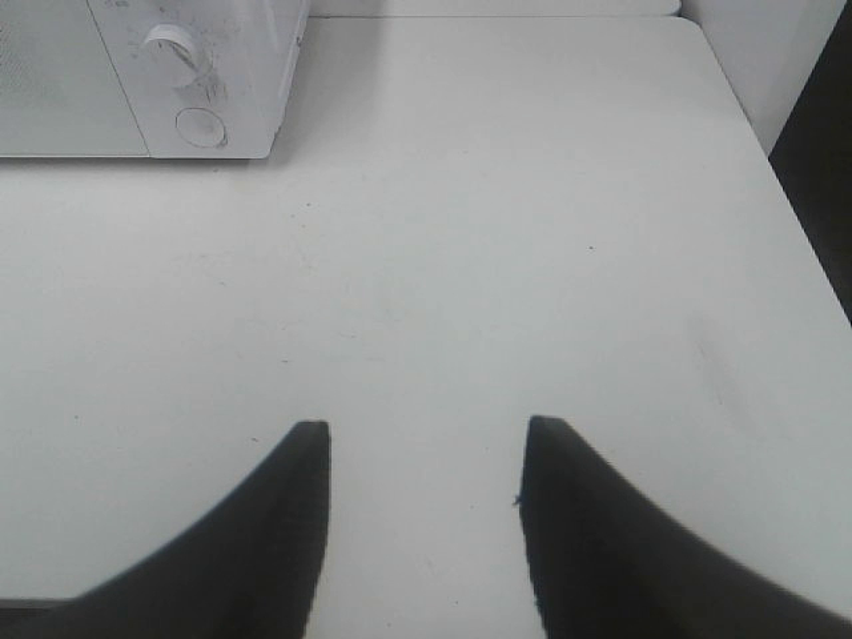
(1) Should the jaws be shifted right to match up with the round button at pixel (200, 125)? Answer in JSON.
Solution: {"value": false}
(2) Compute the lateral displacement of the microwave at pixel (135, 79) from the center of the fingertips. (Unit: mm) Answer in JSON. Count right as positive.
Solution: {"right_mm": -194}
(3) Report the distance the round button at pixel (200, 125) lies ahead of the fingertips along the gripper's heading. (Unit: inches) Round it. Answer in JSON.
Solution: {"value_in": 16}
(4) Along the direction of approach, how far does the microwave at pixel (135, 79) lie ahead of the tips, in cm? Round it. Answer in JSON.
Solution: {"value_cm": 39}
